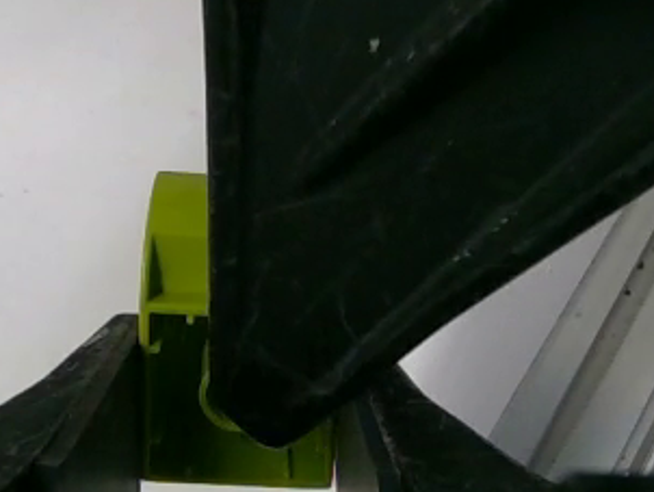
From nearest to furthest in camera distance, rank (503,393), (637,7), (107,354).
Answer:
1. (637,7)
2. (107,354)
3. (503,393)

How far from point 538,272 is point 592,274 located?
0.079ft

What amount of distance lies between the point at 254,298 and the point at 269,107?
2.3cm

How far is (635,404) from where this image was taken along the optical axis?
35.6 centimetres

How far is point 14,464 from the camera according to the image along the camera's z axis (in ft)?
0.267

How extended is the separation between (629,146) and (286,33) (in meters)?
0.037

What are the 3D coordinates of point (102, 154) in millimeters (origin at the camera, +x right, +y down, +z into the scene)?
(-108, -44, 405)

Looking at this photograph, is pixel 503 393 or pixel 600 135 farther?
pixel 503 393

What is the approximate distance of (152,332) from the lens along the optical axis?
0.427 ft

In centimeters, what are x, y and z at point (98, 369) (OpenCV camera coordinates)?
(-3.1, 1.7, 11.5)

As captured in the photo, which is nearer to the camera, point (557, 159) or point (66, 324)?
point (557, 159)

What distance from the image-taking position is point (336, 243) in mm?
99

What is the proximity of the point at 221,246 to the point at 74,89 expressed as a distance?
0.350 meters

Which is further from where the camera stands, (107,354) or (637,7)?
(107,354)

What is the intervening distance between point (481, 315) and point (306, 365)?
26.5 centimetres

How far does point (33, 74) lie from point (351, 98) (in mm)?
378

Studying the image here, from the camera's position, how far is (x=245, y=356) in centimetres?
10.7

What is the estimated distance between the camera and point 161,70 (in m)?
0.427

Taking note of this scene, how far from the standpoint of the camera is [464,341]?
14.00 inches

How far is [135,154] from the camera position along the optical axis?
404 mm

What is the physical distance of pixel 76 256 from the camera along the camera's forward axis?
38.1 cm

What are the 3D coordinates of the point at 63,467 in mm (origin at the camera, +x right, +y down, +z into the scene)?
(-27, 23, 87)

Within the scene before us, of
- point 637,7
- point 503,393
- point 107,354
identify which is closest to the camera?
point 637,7
